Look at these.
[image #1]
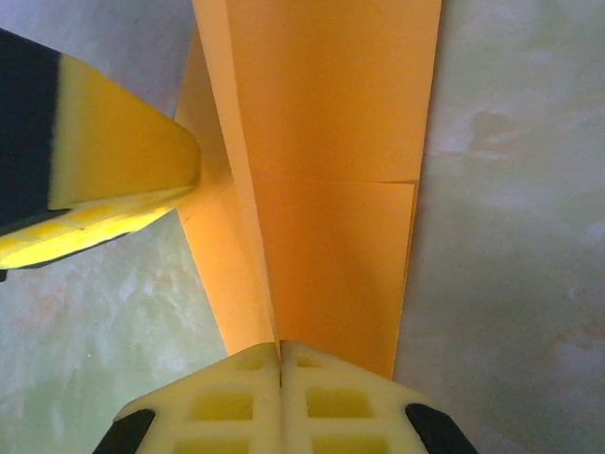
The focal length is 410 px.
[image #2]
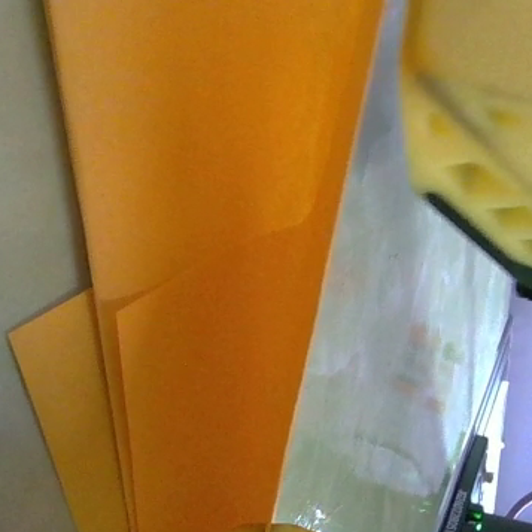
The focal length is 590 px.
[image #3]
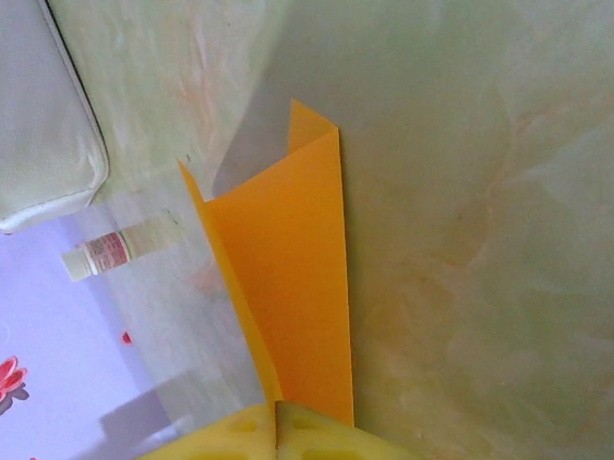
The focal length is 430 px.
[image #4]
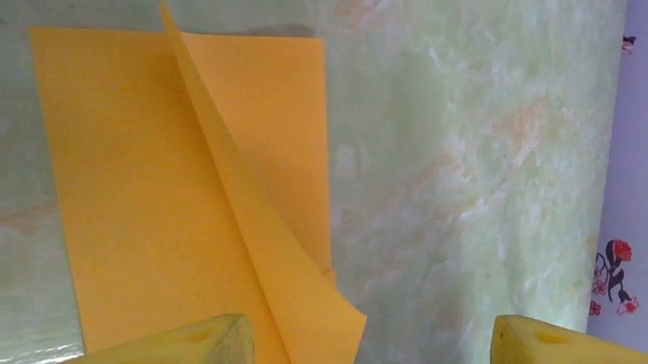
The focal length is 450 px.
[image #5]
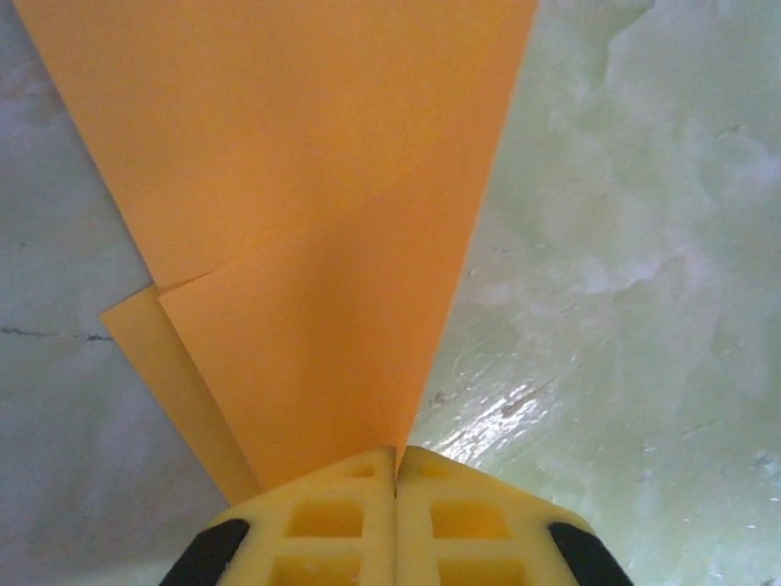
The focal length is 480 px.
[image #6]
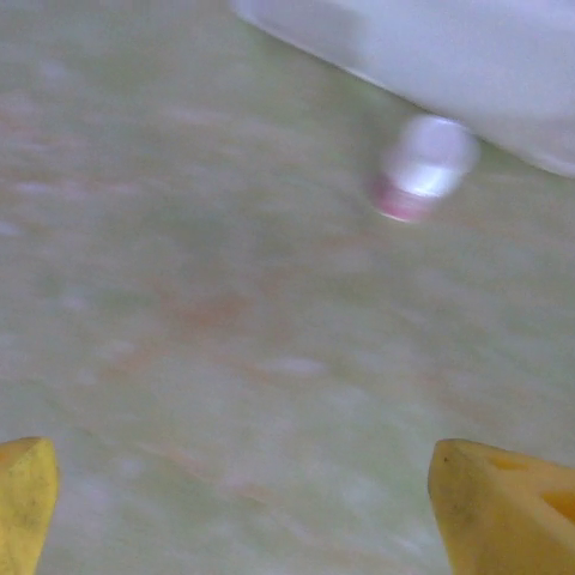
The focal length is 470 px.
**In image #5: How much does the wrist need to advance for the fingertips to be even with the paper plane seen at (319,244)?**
1.6 centimetres or so.

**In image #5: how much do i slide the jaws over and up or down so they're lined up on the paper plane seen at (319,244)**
Just 1.5 centimetres left and 3.6 centimetres up.

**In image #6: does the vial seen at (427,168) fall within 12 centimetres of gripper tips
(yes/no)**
No.

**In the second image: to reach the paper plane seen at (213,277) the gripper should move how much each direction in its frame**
0.8 centimetres left, 3.8 centimetres up and 1.1 centimetres forward in the gripper frame.

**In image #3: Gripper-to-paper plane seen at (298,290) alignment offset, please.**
Correction is 0.6 centimetres right and 1.5 centimetres up.

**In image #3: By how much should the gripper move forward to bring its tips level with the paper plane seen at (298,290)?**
Close to 3.3 centimetres.

